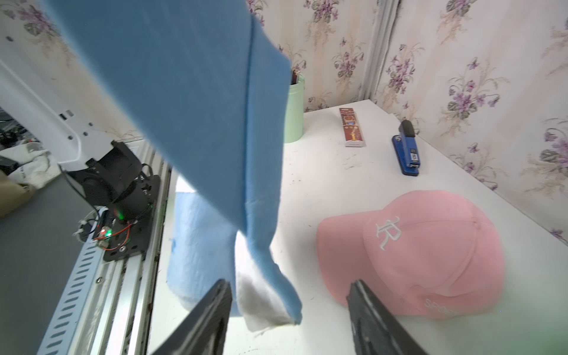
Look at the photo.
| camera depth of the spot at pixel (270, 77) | 8 centimeters |
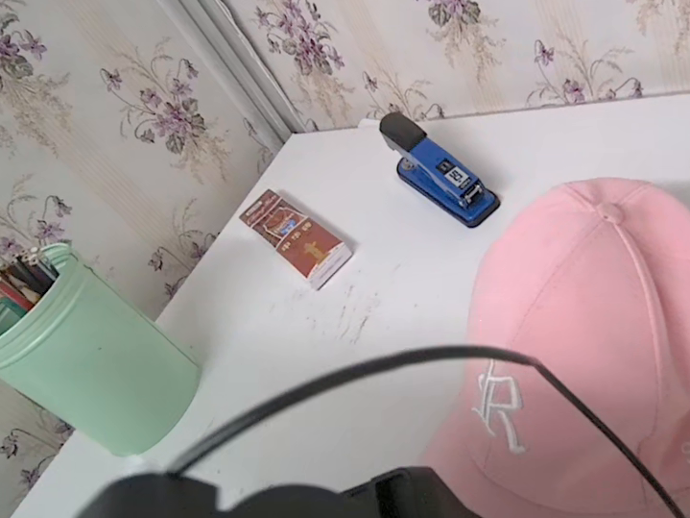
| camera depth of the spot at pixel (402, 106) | 78 centimeters |
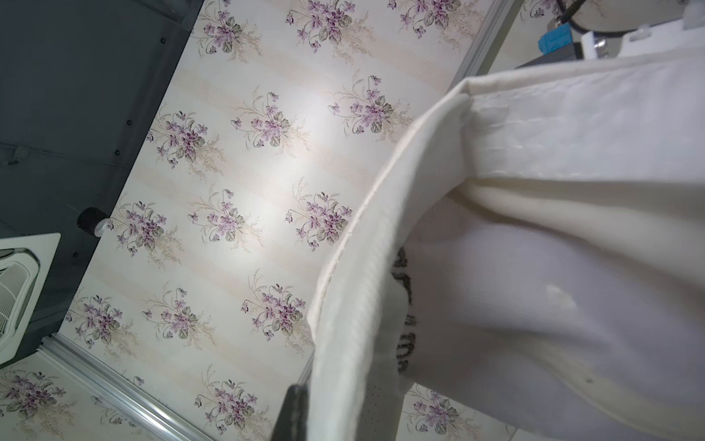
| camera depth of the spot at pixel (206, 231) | 64 centimeters |
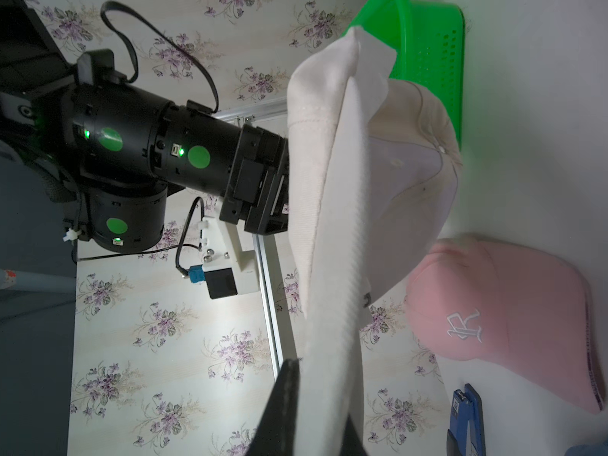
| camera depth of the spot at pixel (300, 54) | 72 centimeters |
